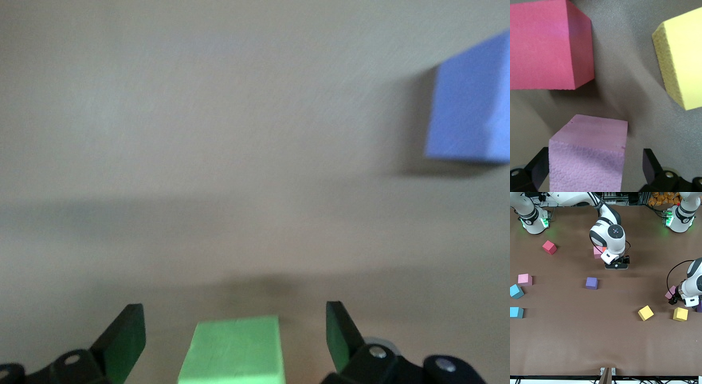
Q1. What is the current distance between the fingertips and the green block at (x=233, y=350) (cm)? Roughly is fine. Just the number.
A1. 2

